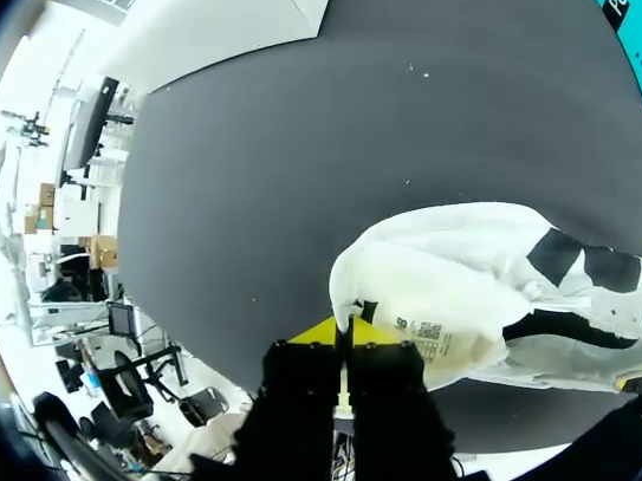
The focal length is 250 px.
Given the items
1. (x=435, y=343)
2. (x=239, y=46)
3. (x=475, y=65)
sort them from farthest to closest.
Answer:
(x=239, y=46)
(x=475, y=65)
(x=435, y=343)

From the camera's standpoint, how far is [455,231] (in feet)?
0.41

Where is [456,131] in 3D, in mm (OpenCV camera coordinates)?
(102, -82, 156)

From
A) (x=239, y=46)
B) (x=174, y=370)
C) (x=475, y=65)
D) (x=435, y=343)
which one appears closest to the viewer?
(x=435, y=343)

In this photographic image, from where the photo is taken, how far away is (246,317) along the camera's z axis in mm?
238

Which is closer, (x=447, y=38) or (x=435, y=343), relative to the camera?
(x=435, y=343)

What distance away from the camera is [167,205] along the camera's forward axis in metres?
0.29

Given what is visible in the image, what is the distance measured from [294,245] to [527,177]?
0.20m

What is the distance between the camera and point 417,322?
0.385ft

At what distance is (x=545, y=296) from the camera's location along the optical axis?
107 mm

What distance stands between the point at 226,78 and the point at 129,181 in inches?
10.87

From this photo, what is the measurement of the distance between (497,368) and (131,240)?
508 mm

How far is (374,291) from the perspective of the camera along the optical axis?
12.9 centimetres

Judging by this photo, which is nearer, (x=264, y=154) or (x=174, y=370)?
(x=264, y=154)

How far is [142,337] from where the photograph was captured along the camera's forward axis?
124.5cm

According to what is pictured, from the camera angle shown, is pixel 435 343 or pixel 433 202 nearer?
pixel 435 343

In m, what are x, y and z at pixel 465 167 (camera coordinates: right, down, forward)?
(0.105, -0.053, 0.155)

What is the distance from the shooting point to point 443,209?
132 mm

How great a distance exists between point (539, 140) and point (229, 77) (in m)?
0.33

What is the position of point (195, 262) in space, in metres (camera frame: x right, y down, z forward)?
(-0.148, 0.027, 0.267)

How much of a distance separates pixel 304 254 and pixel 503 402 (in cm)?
22.8

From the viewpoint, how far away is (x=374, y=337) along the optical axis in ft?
0.32
